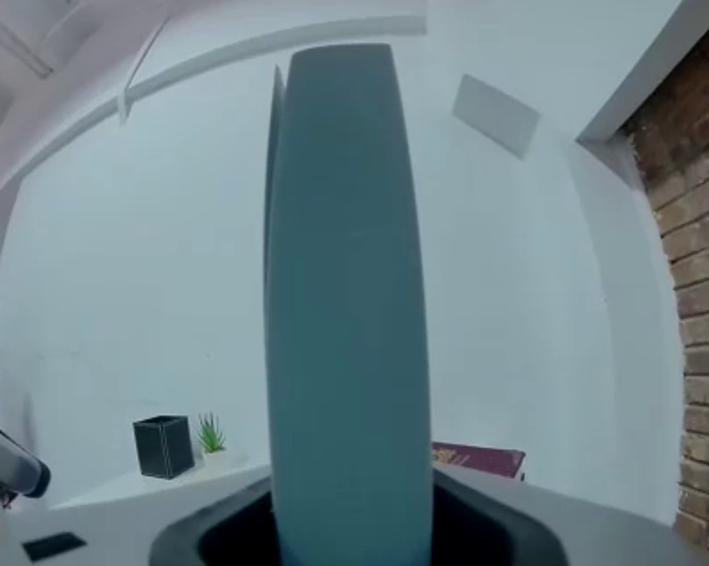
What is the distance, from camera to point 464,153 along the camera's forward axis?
626 mm

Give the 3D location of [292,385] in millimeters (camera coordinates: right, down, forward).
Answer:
(-15, 25, 62)

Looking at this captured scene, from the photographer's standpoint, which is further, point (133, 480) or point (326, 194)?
point (133, 480)

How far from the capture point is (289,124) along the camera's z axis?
86 millimetres

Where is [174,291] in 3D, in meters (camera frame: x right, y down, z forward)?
(-0.473, 0.011, 0.642)

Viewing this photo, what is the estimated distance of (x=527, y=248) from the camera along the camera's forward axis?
21.30 inches

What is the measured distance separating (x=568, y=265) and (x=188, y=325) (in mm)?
876

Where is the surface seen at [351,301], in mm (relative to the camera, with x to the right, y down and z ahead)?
(-1, 5, 69)

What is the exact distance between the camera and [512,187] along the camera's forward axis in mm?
586

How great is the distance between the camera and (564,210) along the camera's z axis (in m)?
0.474

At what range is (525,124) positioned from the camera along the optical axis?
0.540m

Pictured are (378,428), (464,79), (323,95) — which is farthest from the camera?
(464,79)

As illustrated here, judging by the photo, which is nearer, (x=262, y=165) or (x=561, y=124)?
(x=561, y=124)

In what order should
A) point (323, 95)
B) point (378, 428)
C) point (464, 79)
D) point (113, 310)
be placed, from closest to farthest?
point (378, 428)
point (323, 95)
point (464, 79)
point (113, 310)

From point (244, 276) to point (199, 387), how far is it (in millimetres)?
291

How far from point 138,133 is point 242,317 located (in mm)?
911

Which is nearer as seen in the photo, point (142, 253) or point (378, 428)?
point (378, 428)

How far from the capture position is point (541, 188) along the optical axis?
542 mm

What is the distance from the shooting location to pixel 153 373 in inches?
23.32

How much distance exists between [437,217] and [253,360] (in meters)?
0.524

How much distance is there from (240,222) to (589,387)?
85.2 cm

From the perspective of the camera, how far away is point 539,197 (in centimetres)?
55.1

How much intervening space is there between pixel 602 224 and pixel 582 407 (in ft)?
1.156
